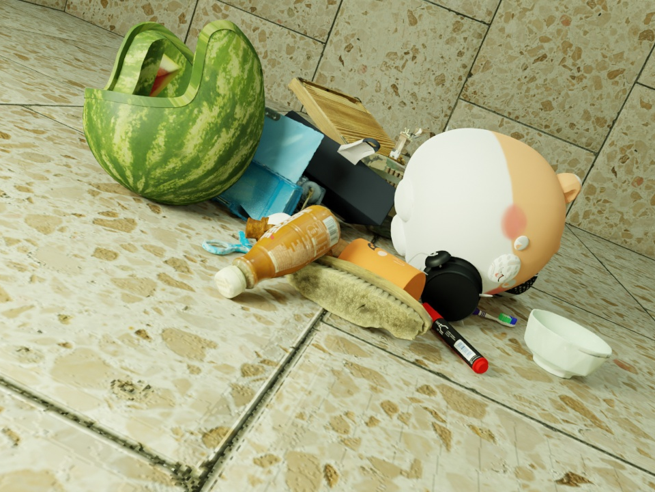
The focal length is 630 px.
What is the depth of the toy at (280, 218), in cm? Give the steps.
Edge pixels: (245, 226), (340, 231)
Real size parallel to the image plane ≈ 12.5 cm
Size in pixels = √((340 - 245)² + (231 - 226)²) = 95 px
Depth = focal length × real size / size in pixels = 630 × 12.5 / 95 = 82.9 cm
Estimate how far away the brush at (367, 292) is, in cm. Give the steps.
Edge pixels: (302, 268), (426, 330)
Real size parallel to the image plane ≈ 16.6 cm
Size in pixels = √((426 - 302)² + (330 - 268)²) = 139 px
Depth = focal length × real size / size in pixels = 630 × 16.6 / 139 = 75.2 cm
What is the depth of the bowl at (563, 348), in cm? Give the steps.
Edge pixels: (529, 314), (610, 356)
Real size parallel to the image plane ≈ 12.6 cm
Size in pixels = √((610 - 529)² + (356 - 314)²) = 91 px
Depth = focal length × real size / size in pixels = 630 × 12.6 / 91 = 87.2 cm
